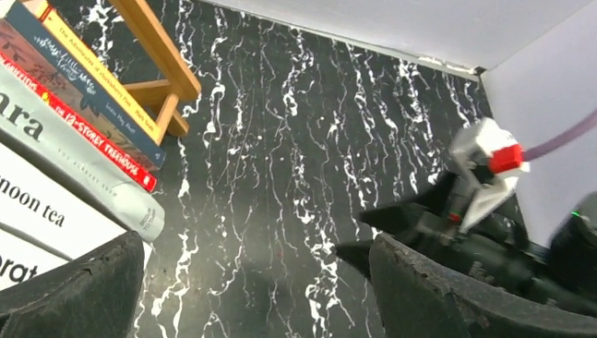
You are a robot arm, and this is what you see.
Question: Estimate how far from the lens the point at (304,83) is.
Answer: 0.732 m

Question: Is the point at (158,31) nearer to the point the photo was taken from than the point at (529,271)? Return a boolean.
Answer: false

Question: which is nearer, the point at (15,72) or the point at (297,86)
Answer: the point at (15,72)

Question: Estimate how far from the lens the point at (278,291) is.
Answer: 0.545 m

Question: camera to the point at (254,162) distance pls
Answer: 0.613 m

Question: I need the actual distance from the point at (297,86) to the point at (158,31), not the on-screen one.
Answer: 0.344 m

